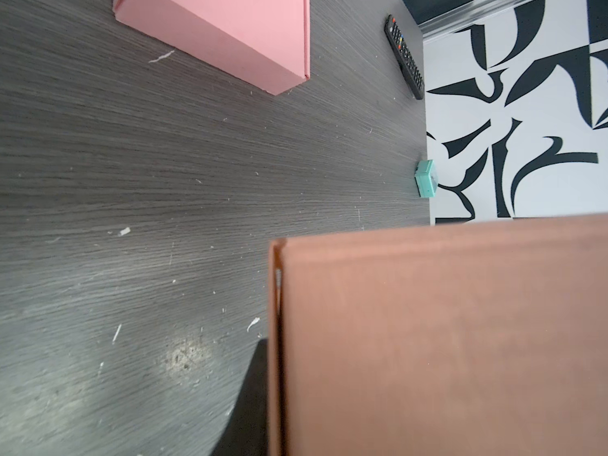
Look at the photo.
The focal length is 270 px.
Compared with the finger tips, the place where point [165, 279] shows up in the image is higher.
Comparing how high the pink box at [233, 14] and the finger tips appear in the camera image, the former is higher.
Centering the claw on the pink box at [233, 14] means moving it 3.0 centimetres left and 11.0 centimetres up.
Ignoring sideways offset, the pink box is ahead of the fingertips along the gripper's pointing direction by 16.5 centimetres.
